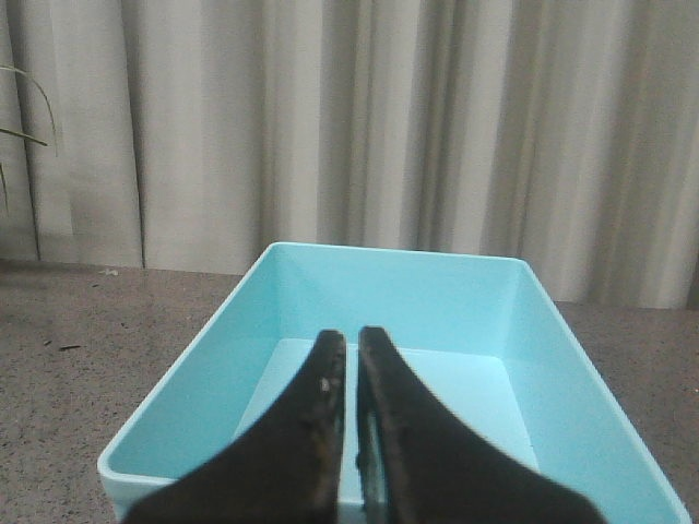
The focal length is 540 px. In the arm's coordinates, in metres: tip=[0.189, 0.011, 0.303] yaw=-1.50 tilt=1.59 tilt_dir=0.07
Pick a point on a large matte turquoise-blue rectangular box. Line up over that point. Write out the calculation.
Large matte turquoise-blue rectangular box: at (474, 322)
Spot straight below the gripper: below the picture
Error right in the picture ~ 0.145 m
Error up in the picture ~ 0.363 m
Picture right, in the arm's axes = (cos(yaw), sin(yaw)) = (cos(-1.50), sin(-1.50)) = (0.071, -0.997)
Picture up, in the arm's axes = (-sin(yaw), cos(yaw)) = (0.997, 0.071)
Move = error right * picture right + error up * picture up = 0.145 * (0.071, -0.997) + 0.363 * (0.997, 0.071) = (0.372, -0.119) m
Target = tip + move = (0.189, 0.011) + (0.372, -0.119) = (0.561, -0.108) m
Length of the move = sqrt(0.372**2 + (-0.119)**2) = 0.391 m
Already lined up (within 0.02 m)? 0.391 >= 0.02, so no
